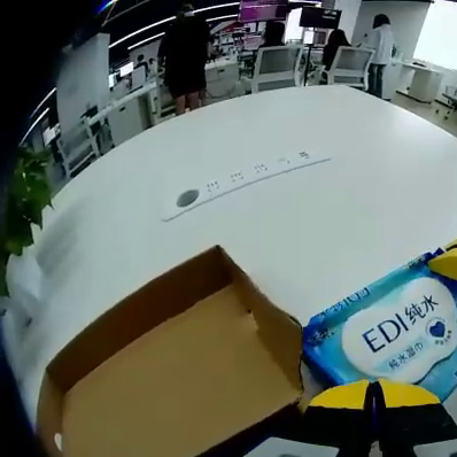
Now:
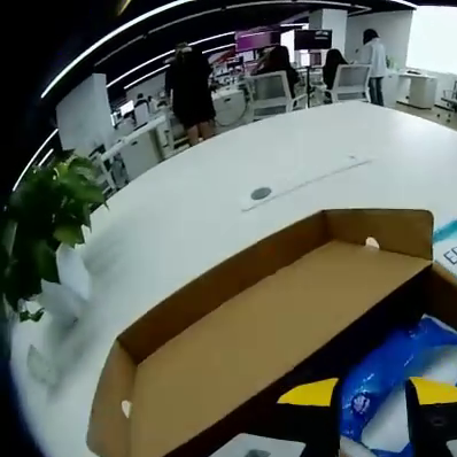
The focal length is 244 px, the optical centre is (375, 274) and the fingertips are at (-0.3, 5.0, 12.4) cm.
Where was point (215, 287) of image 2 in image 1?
[118, 328]
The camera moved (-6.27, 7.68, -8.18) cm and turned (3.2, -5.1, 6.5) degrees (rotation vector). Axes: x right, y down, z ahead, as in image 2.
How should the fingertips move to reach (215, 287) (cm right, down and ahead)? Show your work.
Match in image 1: (118, 328)
Lens distortion: too large to triangulate
Depth ≈ 21.2 cm
Right of the camera ≈ -16.6 cm
Down from the camera ≈ 1.4 cm
Offset = (right, down, depth) − fingertips = (-16.6, 1.4, 21.2) − (-0.3, 5.0, 12.4) = (-16.3, -3.6, 8.8) cm
Between the fingers? no
